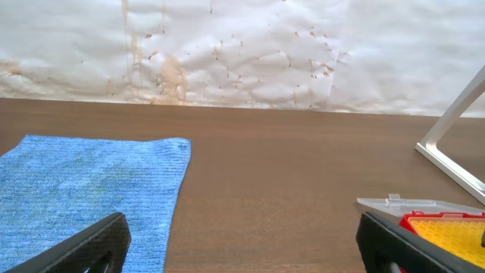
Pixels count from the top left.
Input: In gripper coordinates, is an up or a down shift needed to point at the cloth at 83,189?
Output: down
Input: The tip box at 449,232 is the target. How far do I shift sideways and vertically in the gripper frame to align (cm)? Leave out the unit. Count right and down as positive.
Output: (20.7, 12.2)
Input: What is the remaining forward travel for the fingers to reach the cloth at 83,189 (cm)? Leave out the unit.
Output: 18.9
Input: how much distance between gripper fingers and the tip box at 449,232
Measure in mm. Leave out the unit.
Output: 269
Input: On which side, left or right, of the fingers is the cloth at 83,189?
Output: left
